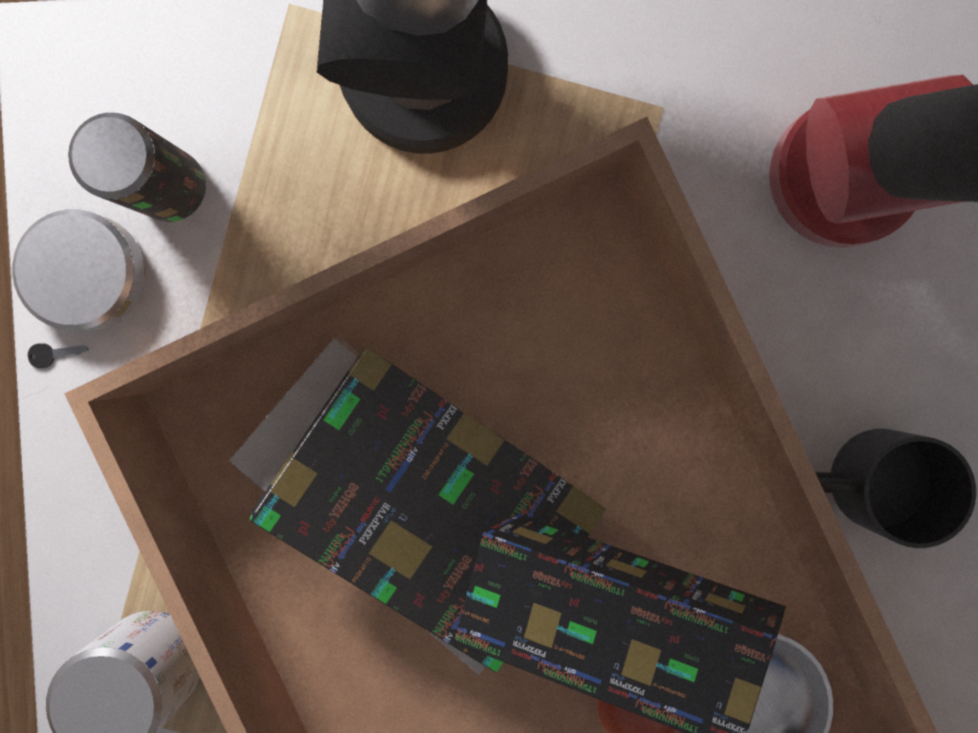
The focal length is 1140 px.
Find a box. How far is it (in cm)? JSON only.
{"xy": [619, 626], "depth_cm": 66.1}
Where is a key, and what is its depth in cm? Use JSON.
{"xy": [50, 354], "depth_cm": 82.1}
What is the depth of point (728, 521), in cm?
82.3
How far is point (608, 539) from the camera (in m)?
0.824
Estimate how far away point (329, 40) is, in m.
0.613
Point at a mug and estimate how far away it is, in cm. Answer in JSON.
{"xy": [903, 487], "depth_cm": 82.2}
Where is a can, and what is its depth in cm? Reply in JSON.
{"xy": [123, 680], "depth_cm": 71.8}
